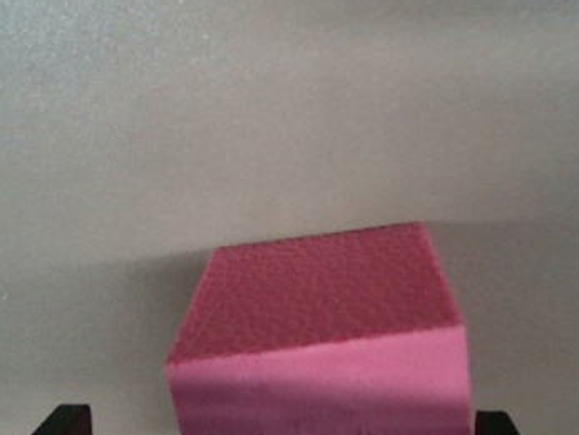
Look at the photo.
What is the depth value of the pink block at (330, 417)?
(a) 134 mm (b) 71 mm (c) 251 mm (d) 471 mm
a

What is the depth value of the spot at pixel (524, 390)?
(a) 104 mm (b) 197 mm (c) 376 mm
b

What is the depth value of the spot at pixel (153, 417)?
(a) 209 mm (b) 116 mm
a

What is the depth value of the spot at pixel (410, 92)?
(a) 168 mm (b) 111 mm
a

